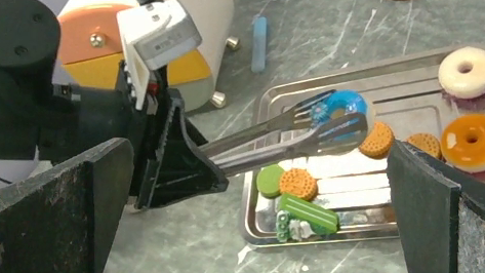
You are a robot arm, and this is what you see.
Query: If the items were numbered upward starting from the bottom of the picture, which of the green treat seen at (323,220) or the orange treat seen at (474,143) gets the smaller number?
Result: the green treat
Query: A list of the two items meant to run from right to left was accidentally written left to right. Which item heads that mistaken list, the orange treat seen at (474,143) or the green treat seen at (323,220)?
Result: the green treat
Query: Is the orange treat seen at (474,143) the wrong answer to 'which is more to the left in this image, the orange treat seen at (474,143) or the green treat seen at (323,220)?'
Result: yes
